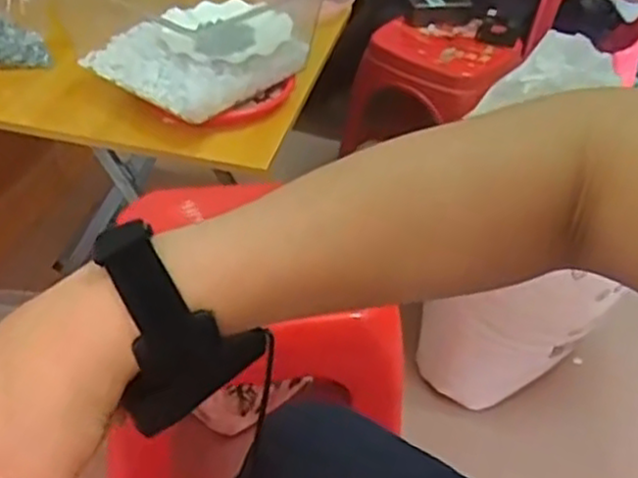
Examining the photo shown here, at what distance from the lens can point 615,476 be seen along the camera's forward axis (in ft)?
4.520

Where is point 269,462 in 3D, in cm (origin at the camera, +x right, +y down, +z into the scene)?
(-4.0, 18.1, 61.0)

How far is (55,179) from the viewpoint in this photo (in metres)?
1.688

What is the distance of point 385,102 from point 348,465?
103.5 cm

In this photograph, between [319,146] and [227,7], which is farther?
[319,146]

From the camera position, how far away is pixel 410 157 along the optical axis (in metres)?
0.336

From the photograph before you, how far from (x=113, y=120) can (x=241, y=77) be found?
7.86 inches

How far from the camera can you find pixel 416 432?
4.440 ft

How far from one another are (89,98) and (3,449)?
0.885m

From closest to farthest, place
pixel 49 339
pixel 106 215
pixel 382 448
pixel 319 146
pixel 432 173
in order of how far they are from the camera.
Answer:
1. pixel 49 339
2. pixel 432 173
3. pixel 382 448
4. pixel 106 215
5. pixel 319 146

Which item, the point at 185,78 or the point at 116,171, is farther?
the point at 116,171

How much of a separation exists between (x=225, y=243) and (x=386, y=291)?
7.6 centimetres

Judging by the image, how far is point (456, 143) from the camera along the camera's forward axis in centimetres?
33.5

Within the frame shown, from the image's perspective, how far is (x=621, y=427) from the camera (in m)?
1.367

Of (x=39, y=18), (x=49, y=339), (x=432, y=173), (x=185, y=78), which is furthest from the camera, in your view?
(x=39, y=18)

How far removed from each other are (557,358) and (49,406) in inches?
44.64

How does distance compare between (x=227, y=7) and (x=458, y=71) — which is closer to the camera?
(x=227, y=7)

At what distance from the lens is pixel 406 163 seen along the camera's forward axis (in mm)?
335

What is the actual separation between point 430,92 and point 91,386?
1.233 meters

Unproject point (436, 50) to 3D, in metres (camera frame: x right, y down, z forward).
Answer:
(0.234, -0.377, 1.485)

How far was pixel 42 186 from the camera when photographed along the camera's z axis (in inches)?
67.15

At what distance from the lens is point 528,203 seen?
0.322 m

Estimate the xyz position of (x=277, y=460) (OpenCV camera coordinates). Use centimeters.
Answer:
(-3.4, 18.0, 61.3)
